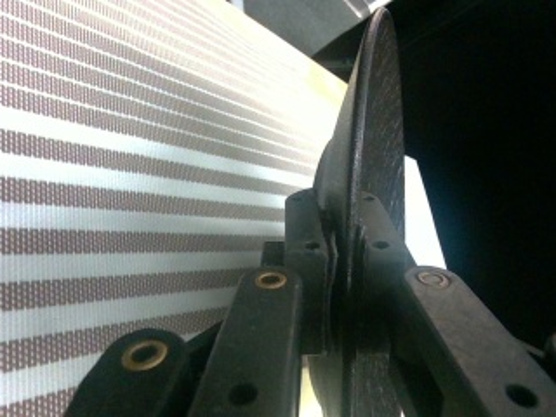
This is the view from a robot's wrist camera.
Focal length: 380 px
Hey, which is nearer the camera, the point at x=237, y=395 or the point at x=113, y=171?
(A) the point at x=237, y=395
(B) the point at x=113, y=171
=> A
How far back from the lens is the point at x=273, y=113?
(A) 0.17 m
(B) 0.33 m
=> B
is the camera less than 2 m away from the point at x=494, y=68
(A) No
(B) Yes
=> B
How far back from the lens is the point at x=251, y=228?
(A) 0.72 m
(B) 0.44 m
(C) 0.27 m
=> C
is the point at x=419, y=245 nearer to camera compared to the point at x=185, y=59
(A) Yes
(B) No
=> B
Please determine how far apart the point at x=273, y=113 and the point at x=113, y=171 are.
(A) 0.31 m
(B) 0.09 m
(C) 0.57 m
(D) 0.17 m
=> D
